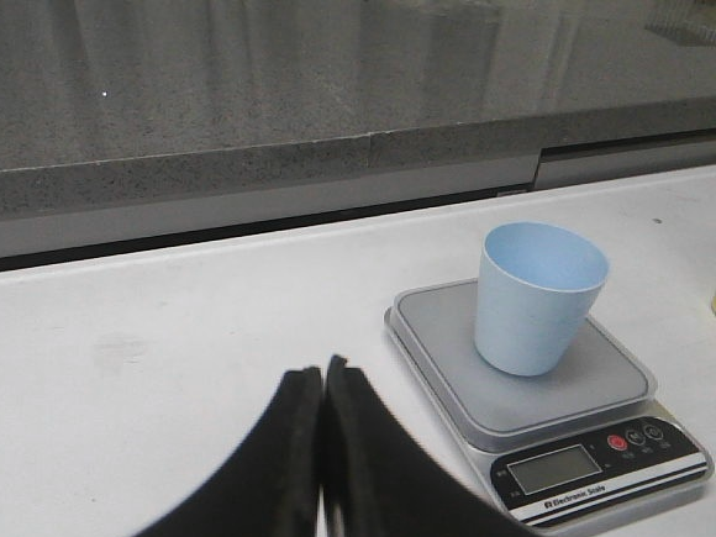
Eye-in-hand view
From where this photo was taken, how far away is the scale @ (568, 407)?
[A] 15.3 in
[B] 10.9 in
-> A
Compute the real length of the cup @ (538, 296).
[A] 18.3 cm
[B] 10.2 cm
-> B
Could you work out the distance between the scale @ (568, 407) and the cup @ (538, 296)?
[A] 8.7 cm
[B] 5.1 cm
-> A
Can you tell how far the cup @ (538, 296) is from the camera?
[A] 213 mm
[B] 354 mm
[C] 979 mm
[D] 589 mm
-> B
